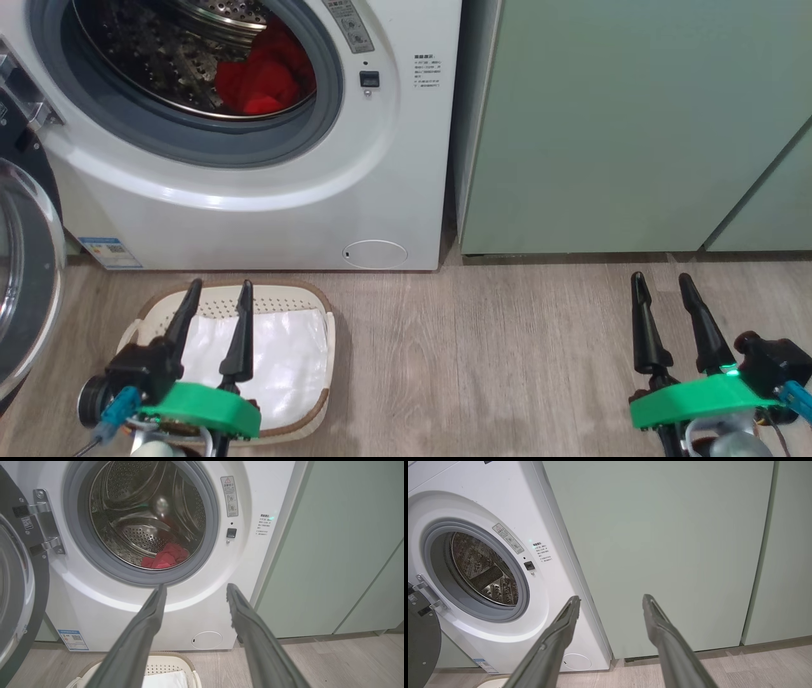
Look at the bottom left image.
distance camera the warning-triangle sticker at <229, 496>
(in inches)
Maybe 12.9 in.
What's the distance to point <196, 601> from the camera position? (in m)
The camera is 0.458 m from point <196, 601>.
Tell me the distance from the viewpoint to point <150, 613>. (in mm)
About 85 mm from the camera.
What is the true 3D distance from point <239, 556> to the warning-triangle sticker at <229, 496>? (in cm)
Roughly 14.4 cm in a straight line.
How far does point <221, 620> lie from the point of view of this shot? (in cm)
50.8 cm, roughly.
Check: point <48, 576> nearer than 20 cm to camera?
no
